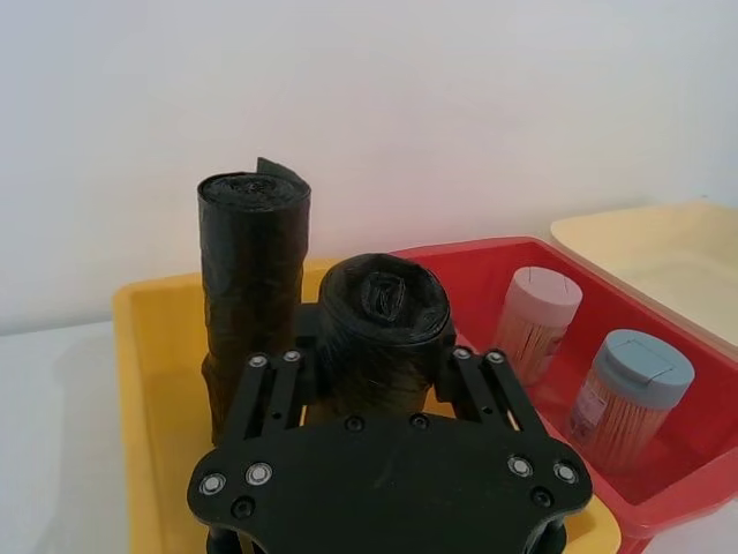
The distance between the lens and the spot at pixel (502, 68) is 40 centimetres.
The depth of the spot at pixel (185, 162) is 34 centimetres.
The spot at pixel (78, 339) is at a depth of 36 centimetres.
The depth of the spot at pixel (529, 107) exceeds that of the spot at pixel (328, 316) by 29 centimetres.
